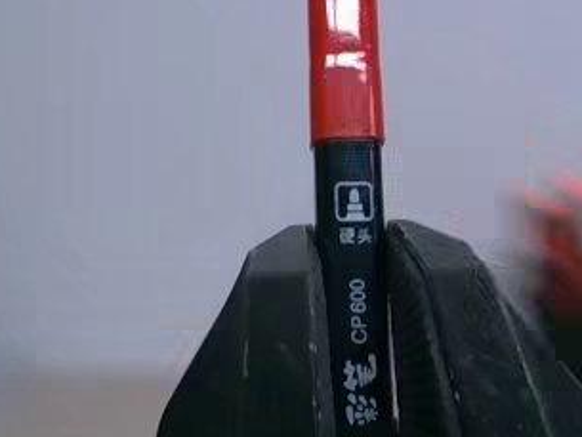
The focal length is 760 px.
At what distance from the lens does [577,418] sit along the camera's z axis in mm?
65

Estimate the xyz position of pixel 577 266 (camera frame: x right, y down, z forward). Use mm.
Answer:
(175, 29, 463)

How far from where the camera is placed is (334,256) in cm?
9.7

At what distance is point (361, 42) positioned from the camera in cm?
10.5

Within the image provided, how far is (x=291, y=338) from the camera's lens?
0.072m

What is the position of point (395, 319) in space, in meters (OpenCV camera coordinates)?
(0.012, 0.012, 0.089)

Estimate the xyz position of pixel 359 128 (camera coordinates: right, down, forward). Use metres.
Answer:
(0.009, -0.012, 0.101)

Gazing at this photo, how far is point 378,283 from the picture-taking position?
9.6 centimetres

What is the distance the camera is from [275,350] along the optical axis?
0.071m

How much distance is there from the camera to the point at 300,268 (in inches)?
3.35

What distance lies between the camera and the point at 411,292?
0.082 metres

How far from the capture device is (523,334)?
72 mm
